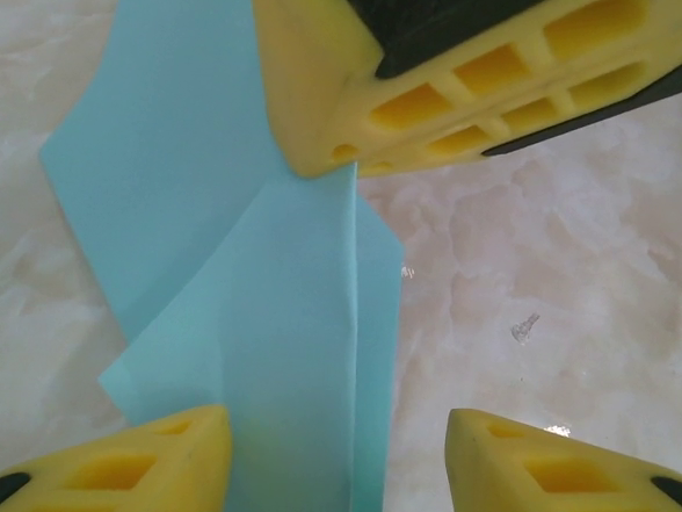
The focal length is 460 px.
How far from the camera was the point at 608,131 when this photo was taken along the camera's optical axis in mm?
216

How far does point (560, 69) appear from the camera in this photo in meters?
0.051

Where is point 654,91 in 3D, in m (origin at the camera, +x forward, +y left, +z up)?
(0.067, -0.046, 0.024)

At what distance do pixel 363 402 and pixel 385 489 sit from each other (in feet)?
0.085

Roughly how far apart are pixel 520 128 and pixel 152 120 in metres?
0.134

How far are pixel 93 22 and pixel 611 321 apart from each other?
0.239m

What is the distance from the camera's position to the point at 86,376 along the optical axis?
0.132 meters

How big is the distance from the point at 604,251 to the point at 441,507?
0.396 feet

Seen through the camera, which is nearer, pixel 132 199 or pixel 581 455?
pixel 581 455

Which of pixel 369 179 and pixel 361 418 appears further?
pixel 369 179

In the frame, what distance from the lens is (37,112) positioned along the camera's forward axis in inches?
6.53

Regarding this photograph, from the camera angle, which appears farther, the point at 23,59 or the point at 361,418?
the point at 23,59

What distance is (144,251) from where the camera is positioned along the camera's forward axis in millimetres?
150

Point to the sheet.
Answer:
(274,365)

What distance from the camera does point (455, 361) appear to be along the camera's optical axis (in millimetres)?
154

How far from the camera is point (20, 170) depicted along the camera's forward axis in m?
0.155

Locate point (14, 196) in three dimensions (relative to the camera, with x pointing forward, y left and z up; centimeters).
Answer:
(15.1, 11.0, 2.0)

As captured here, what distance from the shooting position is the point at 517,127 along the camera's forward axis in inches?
2.79
